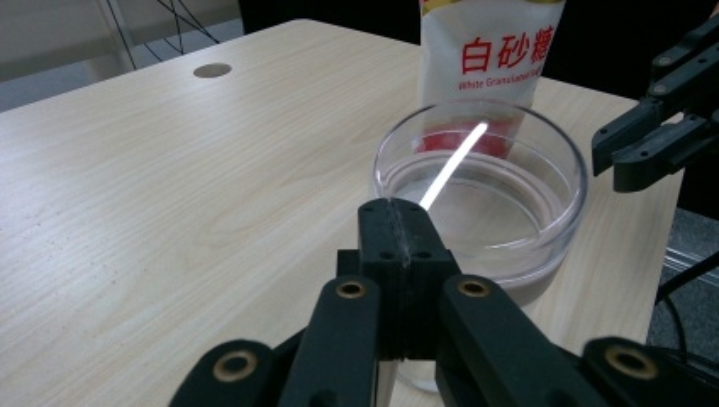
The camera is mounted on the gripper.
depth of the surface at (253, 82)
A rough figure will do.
446 mm

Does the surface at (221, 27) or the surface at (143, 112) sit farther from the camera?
the surface at (221, 27)

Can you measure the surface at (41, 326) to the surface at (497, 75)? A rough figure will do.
306 mm

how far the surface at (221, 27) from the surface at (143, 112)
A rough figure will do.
1069 mm

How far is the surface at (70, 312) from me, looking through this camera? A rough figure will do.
207 mm

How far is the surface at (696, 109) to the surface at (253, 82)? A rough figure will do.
409 mm

